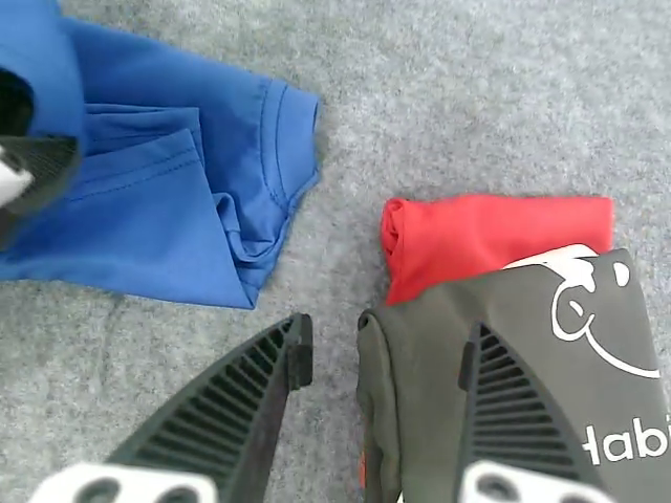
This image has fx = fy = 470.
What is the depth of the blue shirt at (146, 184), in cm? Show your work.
Actual size ≈ 12.1 cm
Edge pixels: (132, 294), (165, 44)
Size in the image = √((165 - 132)² + (294 - 44)²) = 252 px
Depth = focal length · actual size / size in the image = 470 · 12.1 / 252 = 22.6 cm
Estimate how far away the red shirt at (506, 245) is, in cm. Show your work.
Actual size ≈ 13.8 cm
Edge pixels: (383, 251), (613, 241)
Size in the image = √((613 - 383)² + (251 - 241)²) = 230 px
Depth = focal length · actual size / size in the image = 470 · 13.8 / 230 = 28.2 cm
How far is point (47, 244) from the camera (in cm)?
20.4
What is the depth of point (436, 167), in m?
0.28
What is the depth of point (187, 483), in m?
0.07
